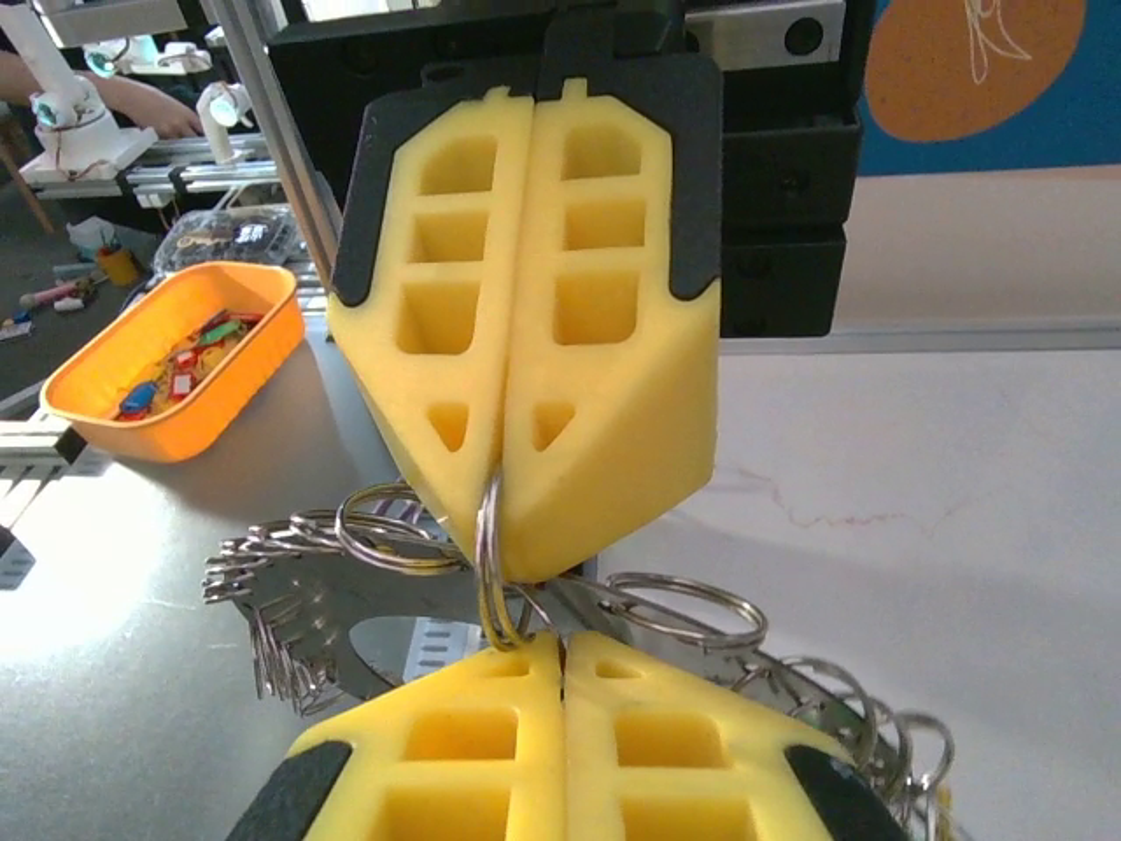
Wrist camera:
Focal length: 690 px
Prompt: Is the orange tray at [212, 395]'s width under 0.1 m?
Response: no

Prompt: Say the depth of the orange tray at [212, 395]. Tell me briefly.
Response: The distance between the lens and the orange tray at [212, 395] is 620 mm.

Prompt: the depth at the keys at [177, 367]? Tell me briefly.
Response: Seen from the camera, the keys at [177, 367] lies at a depth of 719 mm.

